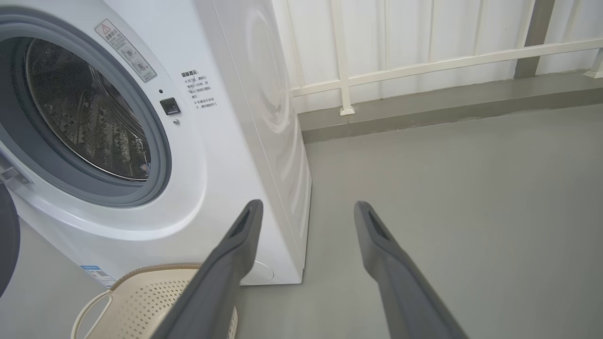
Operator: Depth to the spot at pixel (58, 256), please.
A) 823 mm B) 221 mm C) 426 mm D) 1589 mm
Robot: A) 823 mm
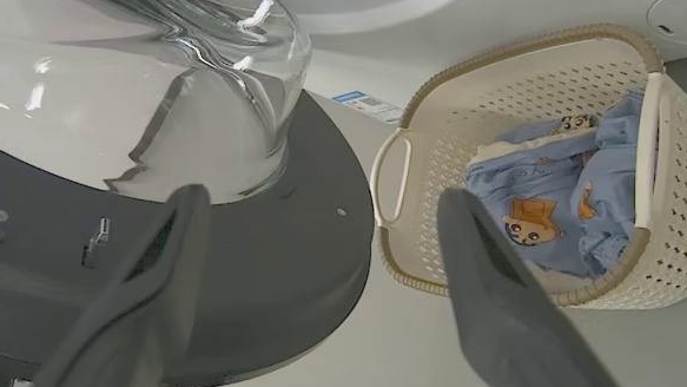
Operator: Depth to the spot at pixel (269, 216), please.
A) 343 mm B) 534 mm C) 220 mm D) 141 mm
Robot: A) 343 mm
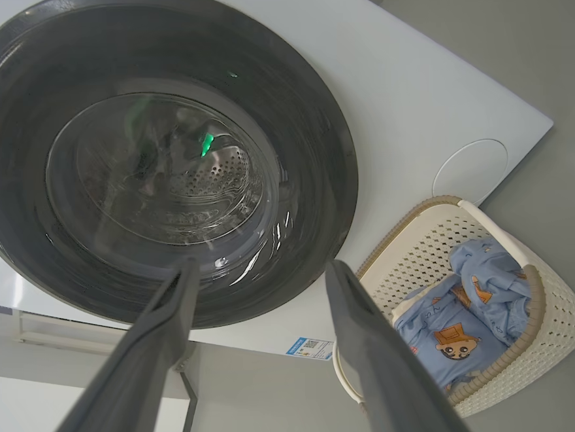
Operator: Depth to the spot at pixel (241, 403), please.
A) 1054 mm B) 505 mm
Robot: A) 1054 mm
